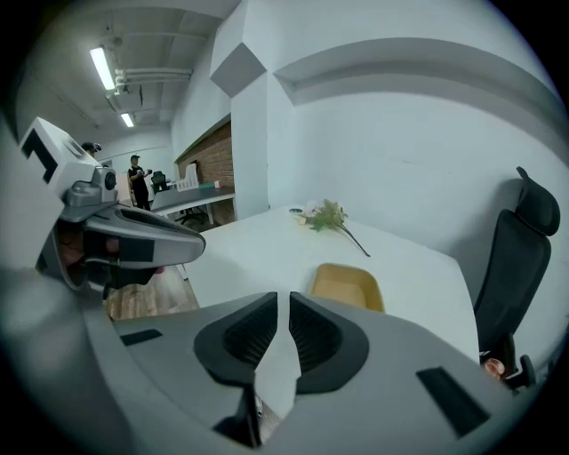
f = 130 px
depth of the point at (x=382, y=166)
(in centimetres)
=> 44.5
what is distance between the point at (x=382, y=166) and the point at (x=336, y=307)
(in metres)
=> 0.601
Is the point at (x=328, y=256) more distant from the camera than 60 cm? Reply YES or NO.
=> NO
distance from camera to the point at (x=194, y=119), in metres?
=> 1.440
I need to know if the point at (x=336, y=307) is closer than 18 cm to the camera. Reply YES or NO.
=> YES
